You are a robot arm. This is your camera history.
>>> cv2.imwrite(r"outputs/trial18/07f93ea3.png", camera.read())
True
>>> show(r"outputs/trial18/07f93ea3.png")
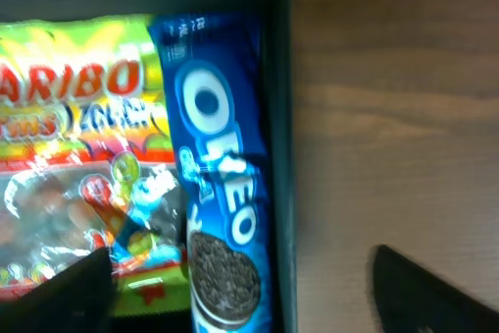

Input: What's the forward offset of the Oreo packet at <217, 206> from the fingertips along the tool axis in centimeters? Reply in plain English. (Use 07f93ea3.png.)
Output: In the gripper's forward direction, the gap from the tips to the Oreo packet at <217, 206> measures 5.6 centimetres.
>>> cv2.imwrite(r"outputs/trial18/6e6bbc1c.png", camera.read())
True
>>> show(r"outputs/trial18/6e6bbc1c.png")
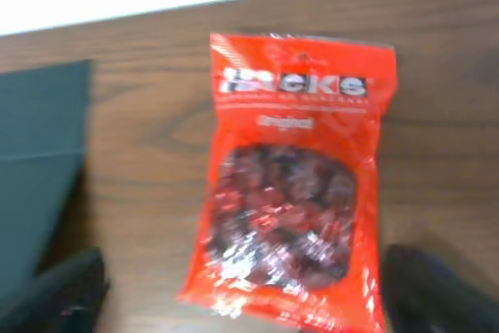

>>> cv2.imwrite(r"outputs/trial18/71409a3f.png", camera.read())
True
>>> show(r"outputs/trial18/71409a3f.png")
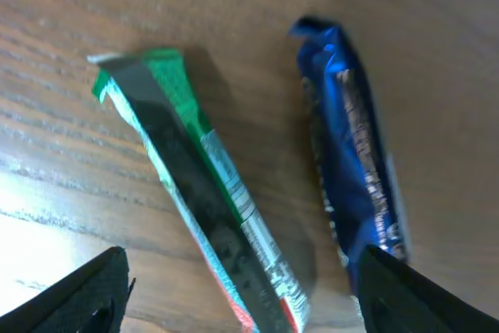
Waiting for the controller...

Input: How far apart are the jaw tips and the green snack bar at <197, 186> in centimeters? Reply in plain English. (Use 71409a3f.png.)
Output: The green snack bar at <197, 186> is located 3.1 centimetres from the end effector's fingertips.
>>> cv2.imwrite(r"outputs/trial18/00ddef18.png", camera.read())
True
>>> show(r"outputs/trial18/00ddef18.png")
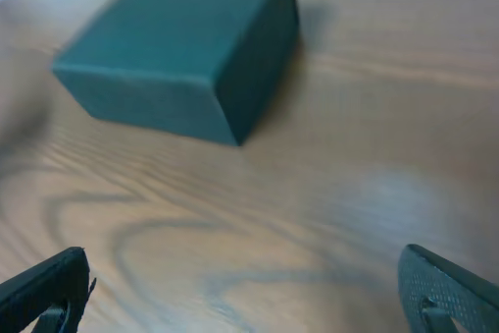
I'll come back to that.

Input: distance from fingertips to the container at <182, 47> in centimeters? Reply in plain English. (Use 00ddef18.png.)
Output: From the end effector fingertips to the container at <182, 47> it is 21.4 centimetres.
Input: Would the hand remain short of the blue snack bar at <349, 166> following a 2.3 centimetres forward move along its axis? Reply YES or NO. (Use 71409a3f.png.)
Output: YES
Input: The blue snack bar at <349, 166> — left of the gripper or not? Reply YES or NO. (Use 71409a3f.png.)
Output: NO
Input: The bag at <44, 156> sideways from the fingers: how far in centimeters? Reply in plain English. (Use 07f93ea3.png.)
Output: The side offset from the fingertips to the bag at <44, 156> works out to 10.6 centimetres left.
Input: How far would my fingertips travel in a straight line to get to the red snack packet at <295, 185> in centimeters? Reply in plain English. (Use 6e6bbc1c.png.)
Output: The distance from the fingertips to the red snack packet at <295, 185> is 8.6 centimetres.
